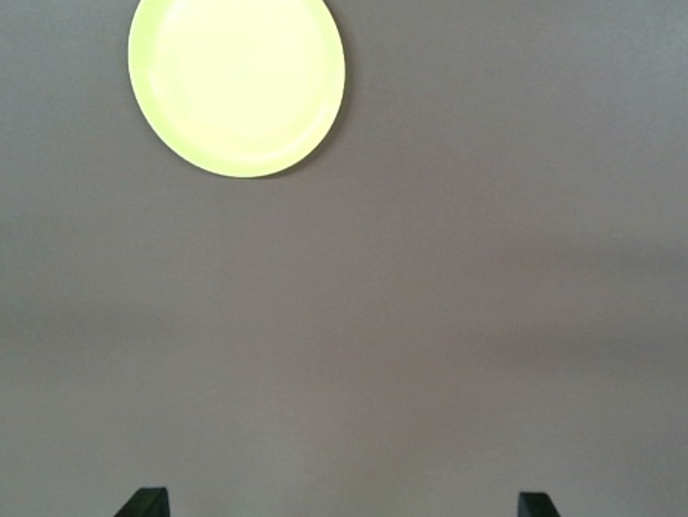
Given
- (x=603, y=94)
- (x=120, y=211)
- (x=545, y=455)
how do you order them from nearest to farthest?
(x=603, y=94) → (x=120, y=211) → (x=545, y=455)

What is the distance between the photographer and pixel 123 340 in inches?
24.45

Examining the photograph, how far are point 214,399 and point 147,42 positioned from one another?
354mm

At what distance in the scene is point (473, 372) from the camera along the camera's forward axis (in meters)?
0.61

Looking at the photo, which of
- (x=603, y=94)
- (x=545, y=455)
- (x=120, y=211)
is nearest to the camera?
(x=603, y=94)

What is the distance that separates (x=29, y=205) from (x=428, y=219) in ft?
1.25

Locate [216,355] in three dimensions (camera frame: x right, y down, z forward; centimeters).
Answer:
(-13.1, 10.1, 62.0)

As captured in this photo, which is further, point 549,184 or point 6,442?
point 6,442

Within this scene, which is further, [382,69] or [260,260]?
[260,260]

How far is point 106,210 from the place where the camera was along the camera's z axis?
58.5 cm

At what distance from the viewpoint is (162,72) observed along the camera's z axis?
1.792ft

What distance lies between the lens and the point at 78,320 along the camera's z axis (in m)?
0.62

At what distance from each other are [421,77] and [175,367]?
38.1 centimetres

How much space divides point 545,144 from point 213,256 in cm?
33.4

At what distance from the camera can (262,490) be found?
661 mm

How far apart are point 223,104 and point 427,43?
0.19 m

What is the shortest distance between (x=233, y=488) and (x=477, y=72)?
0.51 meters

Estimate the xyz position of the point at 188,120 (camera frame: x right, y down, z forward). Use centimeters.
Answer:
(-14.0, -12.5, 55.6)

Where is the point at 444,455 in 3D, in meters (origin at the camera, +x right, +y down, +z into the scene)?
(0.110, 0.217, 0.635)

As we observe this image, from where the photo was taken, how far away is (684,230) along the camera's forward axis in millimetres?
552

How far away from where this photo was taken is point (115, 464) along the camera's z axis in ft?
2.17

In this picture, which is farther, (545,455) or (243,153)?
(545,455)

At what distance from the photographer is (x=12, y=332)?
62.6 cm
